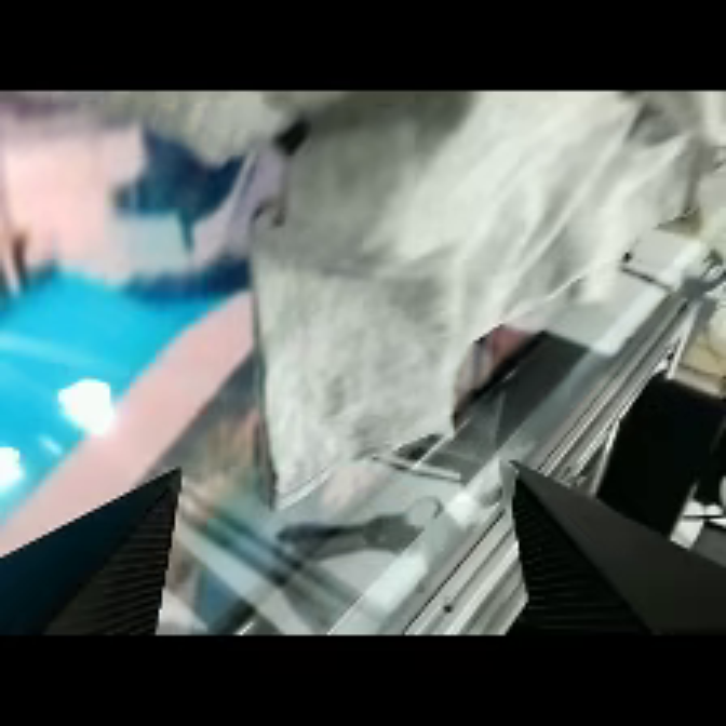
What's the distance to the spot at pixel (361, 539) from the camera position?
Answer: roughly 358 millimeters
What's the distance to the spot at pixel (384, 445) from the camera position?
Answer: roughly 248 millimeters
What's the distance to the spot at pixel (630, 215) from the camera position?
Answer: roughly 429 millimeters
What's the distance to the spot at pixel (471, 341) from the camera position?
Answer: roughly 306 millimeters
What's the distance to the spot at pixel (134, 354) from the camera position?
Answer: roughly 179 millimeters
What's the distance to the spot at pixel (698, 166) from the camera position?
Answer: roughly 532 millimeters
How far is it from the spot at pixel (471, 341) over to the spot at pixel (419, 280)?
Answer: roughly 97 millimeters
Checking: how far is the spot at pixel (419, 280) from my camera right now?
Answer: roughly 214 millimeters
